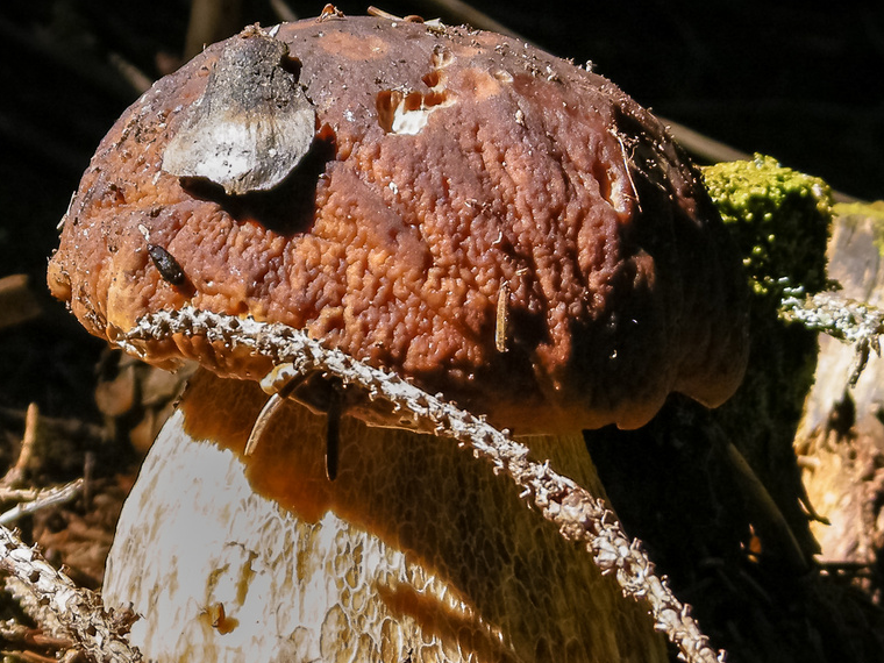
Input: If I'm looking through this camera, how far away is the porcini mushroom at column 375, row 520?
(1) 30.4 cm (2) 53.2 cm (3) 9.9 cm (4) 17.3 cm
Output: (4)
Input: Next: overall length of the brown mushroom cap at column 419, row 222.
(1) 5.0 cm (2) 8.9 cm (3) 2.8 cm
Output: (2)
